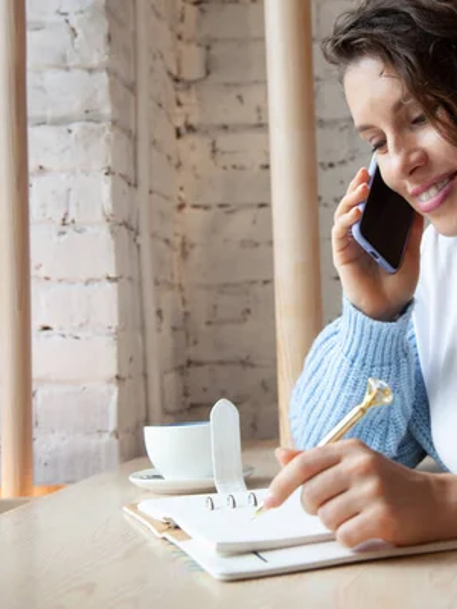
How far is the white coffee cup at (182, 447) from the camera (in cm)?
94.6
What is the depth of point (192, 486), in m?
0.944
